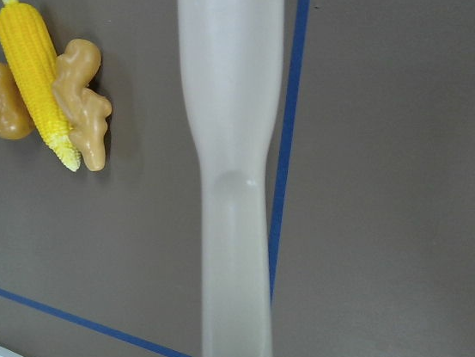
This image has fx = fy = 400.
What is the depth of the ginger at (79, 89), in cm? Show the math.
Actual size ≈ 13.1 cm
Edges: (69, 41), (97, 170)
Size in pixels = √((97 − 69)² + (170 − 41)²) = 132 px
Depth = focal length × actual size ÷ size in pixels = 400 × 13.1 ÷ 132 = 39.7 cm
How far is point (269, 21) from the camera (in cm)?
13.5
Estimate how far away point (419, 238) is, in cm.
32.2
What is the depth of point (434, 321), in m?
0.325
